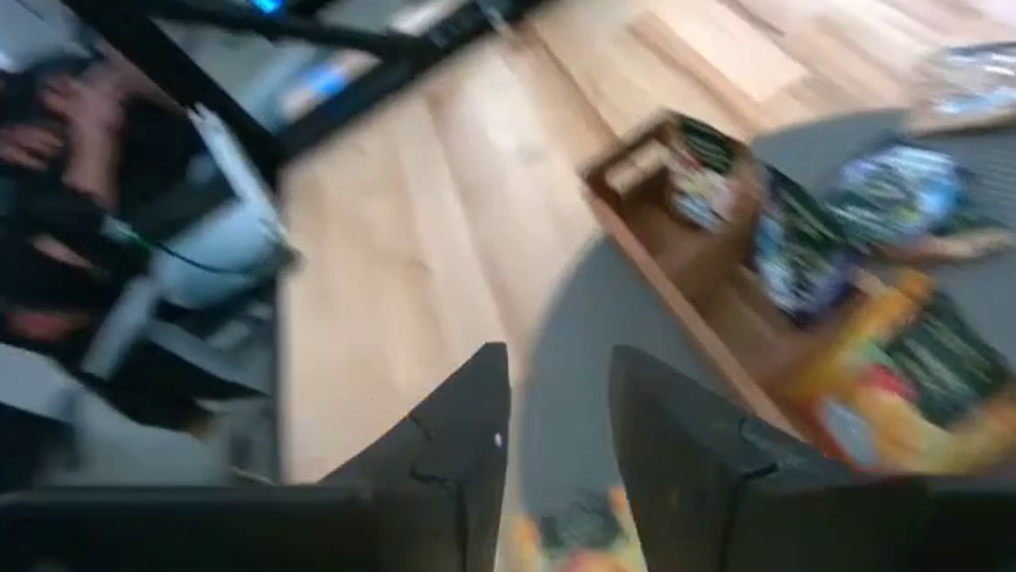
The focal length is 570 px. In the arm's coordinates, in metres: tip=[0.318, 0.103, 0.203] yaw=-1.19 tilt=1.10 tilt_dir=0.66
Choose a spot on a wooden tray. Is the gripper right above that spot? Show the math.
Wooden tray: at (692, 260)
Going straight down, the gripper lands at: (751, 570)
Offset right in the image ≈ 0.012 m, ignoring height (the point only appears left of the landing spot because of the viewpoint)
Offset up in the image ≈ 0.140 m
Image right, in the arm's axes = (cos(yaw), sin(yaw)) = (cos(-1.19), sin(-1.19)) = (0.372, -0.928)
Image up, in the arm's axes = (-sin(yaw), cos(yaw)) = (0.928, 0.372)
Move = offset right · image right + offset up · image up = 0.012 · (0.372, -0.928) + 0.140 · (0.928, 0.372) = (0.134, 0.041) m
Goal = tip + move = (0.318, 0.103) + (0.134, 0.041) = (0.452, 0.144) m
Distance to move = √(0.134² + 0.041²) = 0.140 m
Lined up (within 0.02 m)? 0.140 ≥ 0.02, so no
